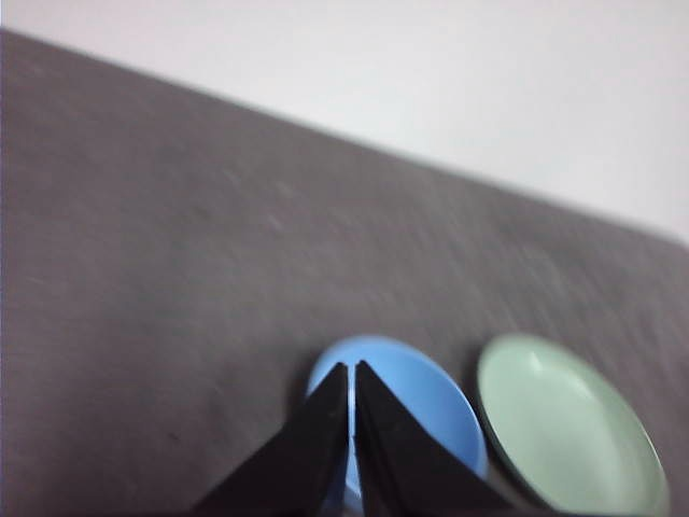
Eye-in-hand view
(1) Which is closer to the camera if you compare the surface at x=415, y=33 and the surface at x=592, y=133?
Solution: surface at x=415, y=33
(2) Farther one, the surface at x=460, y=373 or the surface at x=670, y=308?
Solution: surface at x=670, y=308
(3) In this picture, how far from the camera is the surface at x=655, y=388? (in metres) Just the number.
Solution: 0.609
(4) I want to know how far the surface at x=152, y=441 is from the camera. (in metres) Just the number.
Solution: 0.318
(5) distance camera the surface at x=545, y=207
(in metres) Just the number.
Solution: 0.885
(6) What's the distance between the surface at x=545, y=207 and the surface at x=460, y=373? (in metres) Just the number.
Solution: 0.514
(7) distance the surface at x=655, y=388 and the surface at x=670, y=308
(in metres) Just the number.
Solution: 0.244
